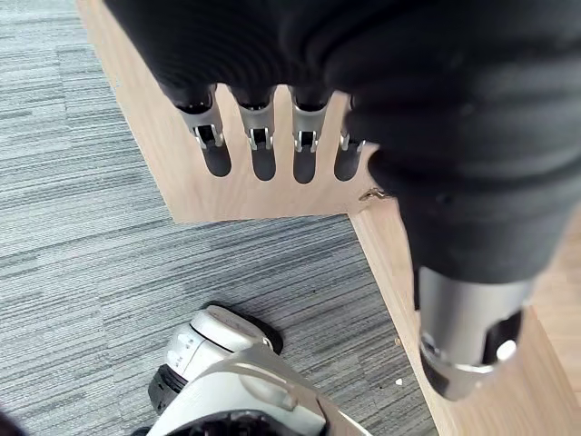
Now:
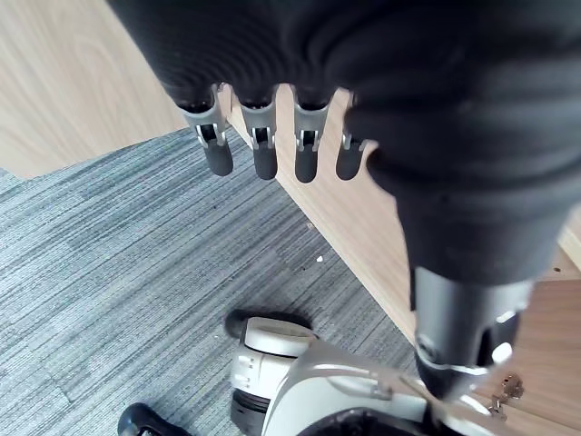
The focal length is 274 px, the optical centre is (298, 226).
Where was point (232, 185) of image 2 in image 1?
[335, 275]
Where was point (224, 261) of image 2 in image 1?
[308, 350]
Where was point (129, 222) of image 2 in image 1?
[239, 282]
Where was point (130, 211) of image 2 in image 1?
[243, 272]
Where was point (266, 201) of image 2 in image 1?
[361, 300]
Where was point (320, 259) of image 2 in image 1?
[399, 382]
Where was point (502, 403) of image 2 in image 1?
out of view
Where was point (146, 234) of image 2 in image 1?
[249, 299]
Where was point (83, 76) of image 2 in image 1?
[282, 175]
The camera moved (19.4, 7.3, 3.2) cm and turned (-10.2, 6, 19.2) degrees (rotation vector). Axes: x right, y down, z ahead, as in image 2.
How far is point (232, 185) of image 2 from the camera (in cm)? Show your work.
Same point in image 1: (335, 275)
Lens distortion: small
With the camera's turn undone = (335, 275) rotated by (10.2, -6, -19.2) degrees = (312, 217)
Shift in x = 312 - 232 = 80 px
Pixels from centre = 312 - 298 = 14 px
Depth = (focal length · move right - pixels from centre · move ahead) / shift = (274 · 19.4 - 14 · 3.2) / 80 = (5315.6 - 44.8) / 80 = 5270.8 / 80 = 65.9 cm
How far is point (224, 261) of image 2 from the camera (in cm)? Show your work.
Same point in image 1: (308, 350)
Lens distortion: small
With the camera's turn undone = (308, 350) rotated by (10.2, -6, -19.2) degrees = (310, 291)
Shift in x = 310 - 224 = 86 px
Pixels from centre = 310 - 298 = 12 px
Depth = (focal length · move right - pixels from centre · move ahead) / shift = (274 · 19.4 - 12 · 3.2) / 86 = (5315.6 - 38.4) / 86 = 5277.2 / 86 = 61.4 cm
